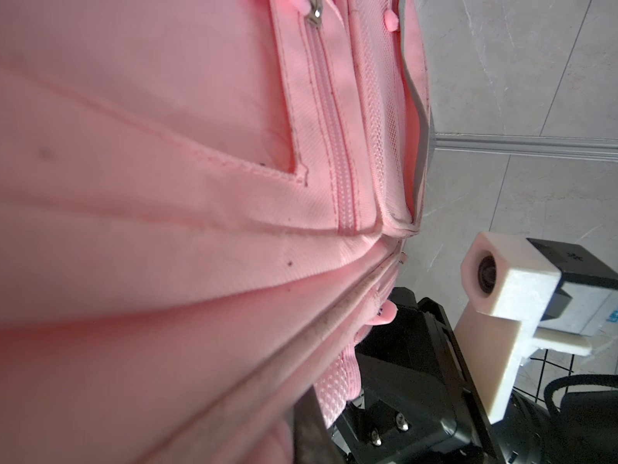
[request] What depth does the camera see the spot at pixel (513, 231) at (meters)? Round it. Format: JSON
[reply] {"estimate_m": 0.73}
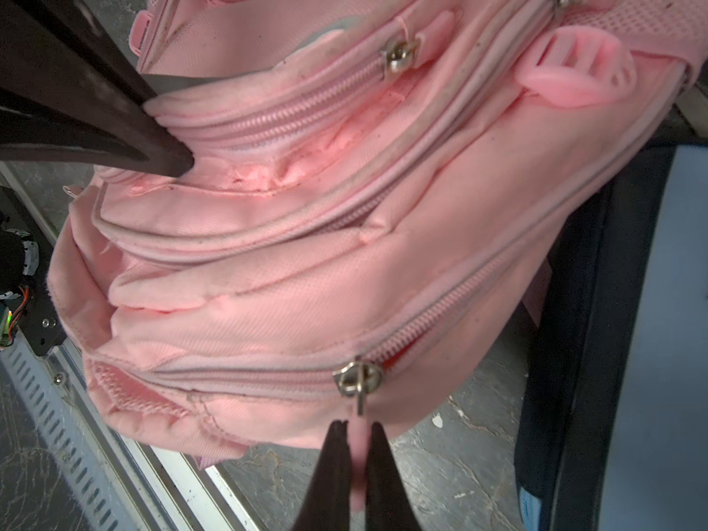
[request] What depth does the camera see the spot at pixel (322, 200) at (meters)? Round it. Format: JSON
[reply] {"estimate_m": 0.10}
